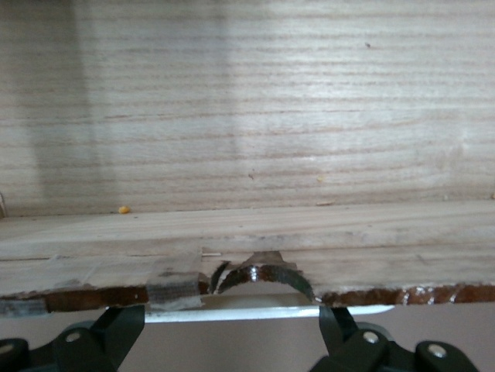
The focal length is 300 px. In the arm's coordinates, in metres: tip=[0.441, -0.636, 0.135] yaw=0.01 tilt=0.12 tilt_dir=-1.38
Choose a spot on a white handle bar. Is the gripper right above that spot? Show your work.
White handle bar: pixel (231, 313)
Spot straight below the gripper: (231, 302)
Error right in the image: about 0.001 m
Error up in the image: about -0.001 m
Image right, in the arm's axes = (cos(yaw), sin(yaw)) = (cos(0.01), sin(0.01)) = (1.000, 0.010)
Image up, in the arm's axes = (-sin(yaw), cos(yaw)) = (-0.010, 1.000)
Move = error right * image right + error up * image up = 0.001 * (1.000, 0.010) + (-0.001) * (-0.010, 1.000) = (0.001, -0.001) m
Goal = tip + move = (0.441, -0.636) + (0.001, -0.001) = (0.442, -0.637) m
Length of the move = sqrt(0.001^2 + (-0.001)^2) = 0.001 m
Lined up (within 0.02 m)? 0.001 < 0.02, so yes
